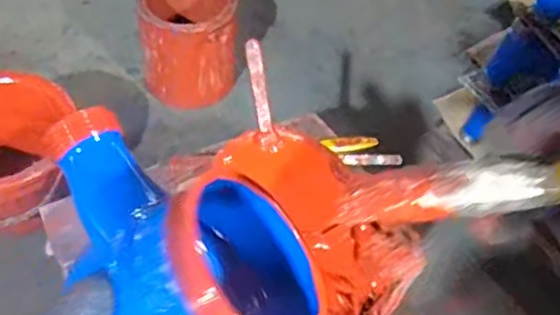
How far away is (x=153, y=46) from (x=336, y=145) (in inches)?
15.72

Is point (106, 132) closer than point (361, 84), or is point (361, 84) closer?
point (106, 132)

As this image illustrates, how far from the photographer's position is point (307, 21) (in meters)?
1.352

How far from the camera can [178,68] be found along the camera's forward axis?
1.045 metres

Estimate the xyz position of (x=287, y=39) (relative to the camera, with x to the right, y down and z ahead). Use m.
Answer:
(0.012, -0.230, 1.263)

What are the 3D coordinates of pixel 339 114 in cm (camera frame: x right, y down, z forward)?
(10.6, -7.6, 115.9)

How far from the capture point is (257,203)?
10.14 inches

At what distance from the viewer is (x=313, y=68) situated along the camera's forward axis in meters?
1.234

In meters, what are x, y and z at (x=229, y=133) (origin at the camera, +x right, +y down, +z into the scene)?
(-0.088, -0.040, 1.072)

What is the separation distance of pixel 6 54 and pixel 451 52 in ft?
2.863

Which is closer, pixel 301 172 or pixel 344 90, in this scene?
pixel 301 172

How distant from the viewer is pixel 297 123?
85.9 centimetres

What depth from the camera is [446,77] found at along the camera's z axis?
3.847 feet

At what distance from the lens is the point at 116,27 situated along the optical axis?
1.292 meters

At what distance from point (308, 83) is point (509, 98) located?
1.533ft

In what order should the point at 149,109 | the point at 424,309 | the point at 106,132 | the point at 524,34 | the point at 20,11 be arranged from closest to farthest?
the point at 106,132, the point at 524,34, the point at 424,309, the point at 149,109, the point at 20,11

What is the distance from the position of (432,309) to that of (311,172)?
36.2cm

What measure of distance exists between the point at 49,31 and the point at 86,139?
3.643 ft

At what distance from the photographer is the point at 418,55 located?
129.7 cm

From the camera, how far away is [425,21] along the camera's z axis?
52.78 inches

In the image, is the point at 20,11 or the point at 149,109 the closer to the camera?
the point at 149,109

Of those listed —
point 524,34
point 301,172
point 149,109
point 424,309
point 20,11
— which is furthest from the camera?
point 20,11

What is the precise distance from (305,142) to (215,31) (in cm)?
43.3
